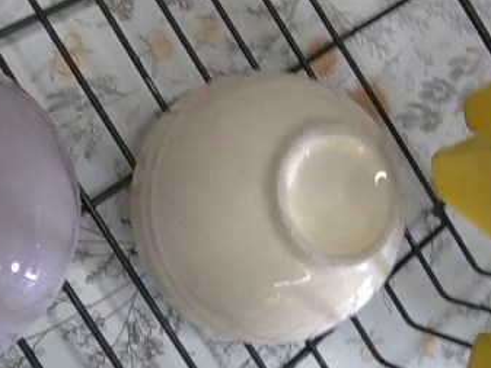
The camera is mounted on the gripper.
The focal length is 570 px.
I need the width of the bowl at pixel (x=268, y=201). Reply in plain English.
The bowl at pixel (x=268, y=201) has a width of 4.0 in.
Tell me the distance from the viewpoint to the bowl at pixel (x=268, y=201). Reply in plain English.
The range from the camera to the bowl at pixel (x=268, y=201) is 7.4 in.
